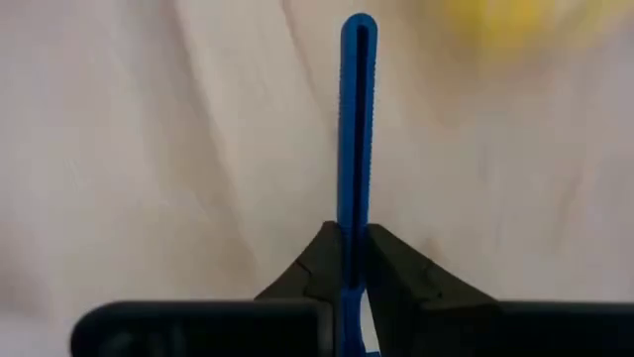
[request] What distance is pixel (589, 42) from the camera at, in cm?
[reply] 13.5 cm
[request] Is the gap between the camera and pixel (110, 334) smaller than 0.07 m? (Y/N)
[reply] Y
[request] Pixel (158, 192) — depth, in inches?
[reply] 5.4 in
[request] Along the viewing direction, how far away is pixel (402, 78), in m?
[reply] 0.137 m
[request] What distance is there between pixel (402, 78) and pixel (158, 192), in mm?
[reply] 116 mm
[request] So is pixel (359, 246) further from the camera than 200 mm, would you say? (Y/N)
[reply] N
